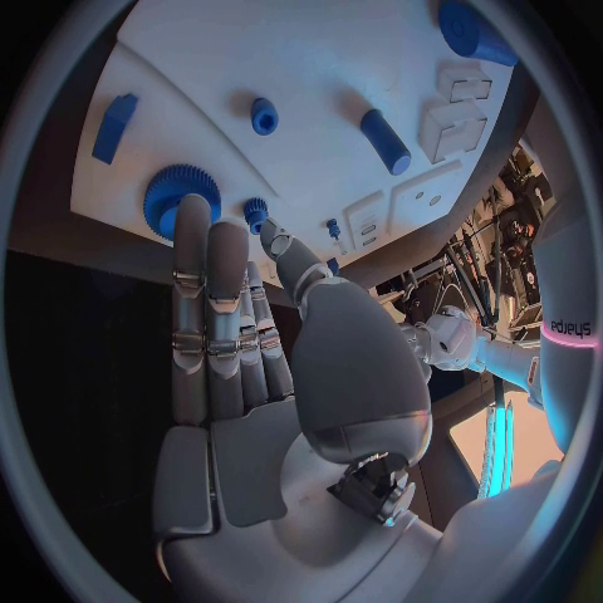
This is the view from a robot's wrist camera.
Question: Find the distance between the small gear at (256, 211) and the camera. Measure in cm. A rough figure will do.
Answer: 13

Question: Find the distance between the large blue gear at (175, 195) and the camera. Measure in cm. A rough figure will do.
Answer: 9

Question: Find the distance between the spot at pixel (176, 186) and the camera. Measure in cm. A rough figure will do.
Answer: 8

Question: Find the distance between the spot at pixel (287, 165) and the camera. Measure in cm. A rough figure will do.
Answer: 11

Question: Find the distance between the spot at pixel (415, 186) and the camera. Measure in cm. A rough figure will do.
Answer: 16

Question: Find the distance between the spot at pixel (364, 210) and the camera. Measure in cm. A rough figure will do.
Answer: 18

